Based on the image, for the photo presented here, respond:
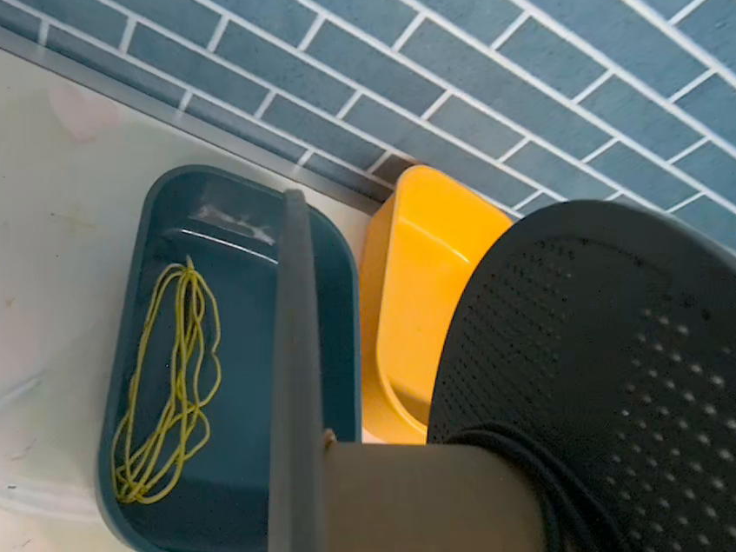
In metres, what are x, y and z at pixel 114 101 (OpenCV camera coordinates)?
(-0.210, -0.132, 0.457)

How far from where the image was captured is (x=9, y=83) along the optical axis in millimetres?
409

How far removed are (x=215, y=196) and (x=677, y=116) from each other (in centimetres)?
39.7

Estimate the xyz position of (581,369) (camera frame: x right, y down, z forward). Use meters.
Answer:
(0.042, 0.018, 0.125)

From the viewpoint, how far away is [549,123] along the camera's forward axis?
1.791 ft

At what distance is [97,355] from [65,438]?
54 mm

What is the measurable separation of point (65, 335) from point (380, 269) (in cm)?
24.1

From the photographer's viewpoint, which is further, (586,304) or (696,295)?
(586,304)

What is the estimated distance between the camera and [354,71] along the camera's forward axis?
1.624ft

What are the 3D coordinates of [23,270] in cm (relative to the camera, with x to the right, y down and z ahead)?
(-23.1, -0.3, 36.0)

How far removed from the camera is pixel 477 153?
22.63 inches

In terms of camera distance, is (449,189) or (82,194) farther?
(449,189)

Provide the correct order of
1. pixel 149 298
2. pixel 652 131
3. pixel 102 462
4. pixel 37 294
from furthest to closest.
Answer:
pixel 652 131 > pixel 149 298 > pixel 37 294 > pixel 102 462

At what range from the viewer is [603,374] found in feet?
0.387

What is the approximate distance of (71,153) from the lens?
41.6cm

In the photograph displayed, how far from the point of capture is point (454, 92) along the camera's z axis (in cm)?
51.5

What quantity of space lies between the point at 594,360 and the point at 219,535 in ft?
1.034

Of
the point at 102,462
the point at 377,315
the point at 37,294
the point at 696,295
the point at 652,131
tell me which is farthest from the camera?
the point at 652,131

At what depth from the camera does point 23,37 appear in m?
0.454

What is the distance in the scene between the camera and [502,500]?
0.121 metres

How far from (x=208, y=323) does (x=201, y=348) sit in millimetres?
20

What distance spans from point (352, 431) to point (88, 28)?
1.200 ft

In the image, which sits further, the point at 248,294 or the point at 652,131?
the point at 652,131
